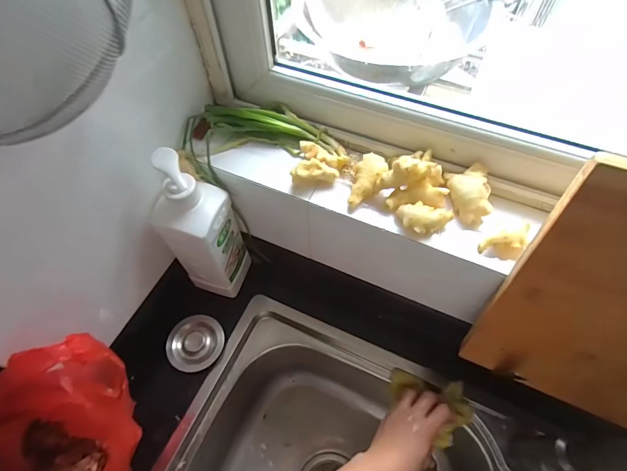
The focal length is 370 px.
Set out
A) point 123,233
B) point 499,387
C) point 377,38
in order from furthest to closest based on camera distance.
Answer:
point 377,38, point 499,387, point 123,233

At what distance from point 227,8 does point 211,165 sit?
175 mm

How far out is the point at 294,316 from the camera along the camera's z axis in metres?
0.597

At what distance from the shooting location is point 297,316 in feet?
1.965

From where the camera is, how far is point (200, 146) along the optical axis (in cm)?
48.3

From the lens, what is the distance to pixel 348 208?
429mm

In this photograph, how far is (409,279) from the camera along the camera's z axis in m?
0.729

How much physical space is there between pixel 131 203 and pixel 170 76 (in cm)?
15.8

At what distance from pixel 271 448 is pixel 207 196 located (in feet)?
1.578

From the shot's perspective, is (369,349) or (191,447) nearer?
(191,447)

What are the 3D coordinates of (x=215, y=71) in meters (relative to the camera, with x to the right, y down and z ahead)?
(-0.125, -0.208, 0.469)

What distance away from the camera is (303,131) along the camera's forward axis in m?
0.464

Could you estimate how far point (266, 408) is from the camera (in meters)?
0.681

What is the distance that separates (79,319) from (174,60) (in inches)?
12.87

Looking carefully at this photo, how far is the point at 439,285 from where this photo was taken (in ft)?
2.306

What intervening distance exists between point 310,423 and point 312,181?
48.6 centimetres

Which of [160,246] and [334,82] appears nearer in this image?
[334,82]

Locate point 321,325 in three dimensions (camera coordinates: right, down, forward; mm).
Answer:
(13, 146, 602)

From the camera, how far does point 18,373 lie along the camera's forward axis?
1.107ft

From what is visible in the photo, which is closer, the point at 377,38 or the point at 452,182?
the point at 452,182

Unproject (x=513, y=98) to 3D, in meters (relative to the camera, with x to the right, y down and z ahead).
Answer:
(0.307, -0.210, 0.570)

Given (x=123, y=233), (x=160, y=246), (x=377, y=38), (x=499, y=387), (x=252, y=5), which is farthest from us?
(x=377, y=38)

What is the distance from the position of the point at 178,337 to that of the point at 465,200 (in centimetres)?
44.8
